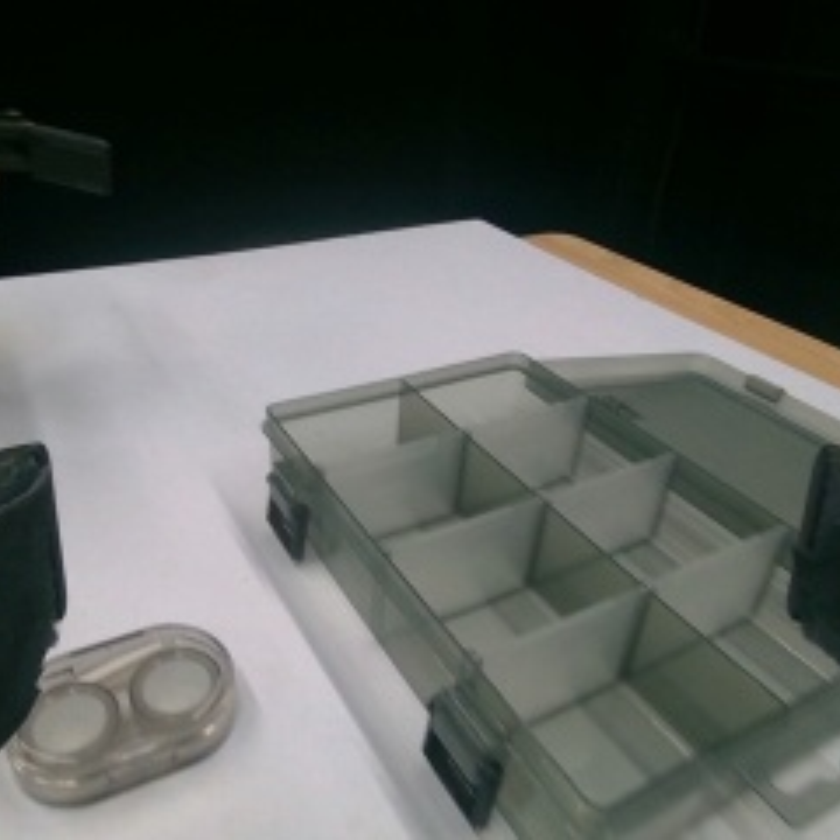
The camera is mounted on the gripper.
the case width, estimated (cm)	4.1
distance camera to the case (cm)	21.1
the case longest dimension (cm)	6.3
